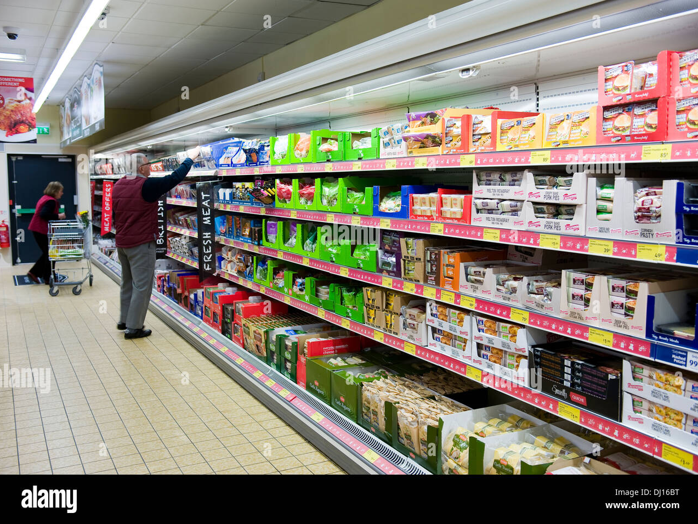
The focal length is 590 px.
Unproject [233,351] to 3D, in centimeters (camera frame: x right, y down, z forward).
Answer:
(-104, 81, 530)

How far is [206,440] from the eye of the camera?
3.79 meters

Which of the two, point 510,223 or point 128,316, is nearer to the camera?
point 510,223

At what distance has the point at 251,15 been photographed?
5.56 meters

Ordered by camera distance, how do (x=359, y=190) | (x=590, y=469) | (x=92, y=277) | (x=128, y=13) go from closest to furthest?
(x=590, y=469) → (x=359, y=190) → (x=128, y=13) → (x=92, y=277)

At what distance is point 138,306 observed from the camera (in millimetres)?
6341

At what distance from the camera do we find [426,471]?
292 centimetres

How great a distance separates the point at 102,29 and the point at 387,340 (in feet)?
16.8

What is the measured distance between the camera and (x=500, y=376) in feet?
8.86

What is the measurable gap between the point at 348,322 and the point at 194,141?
461 cm

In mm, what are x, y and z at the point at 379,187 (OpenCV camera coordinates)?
(188, -452, 3587)

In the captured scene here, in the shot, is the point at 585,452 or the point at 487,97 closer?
the point at 585,452

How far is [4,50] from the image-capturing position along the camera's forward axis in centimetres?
780

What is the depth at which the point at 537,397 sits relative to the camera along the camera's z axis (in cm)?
247

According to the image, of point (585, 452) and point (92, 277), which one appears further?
point (92, 277)

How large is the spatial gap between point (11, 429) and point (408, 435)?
9.14 feet

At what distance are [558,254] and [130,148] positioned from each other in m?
8.35

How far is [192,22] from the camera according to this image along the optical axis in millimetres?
5953

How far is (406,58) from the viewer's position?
113 inches

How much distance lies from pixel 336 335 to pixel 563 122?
2.75 meters

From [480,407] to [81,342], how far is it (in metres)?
4.60

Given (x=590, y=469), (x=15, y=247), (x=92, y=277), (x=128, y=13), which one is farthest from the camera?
(x=15, y=247)
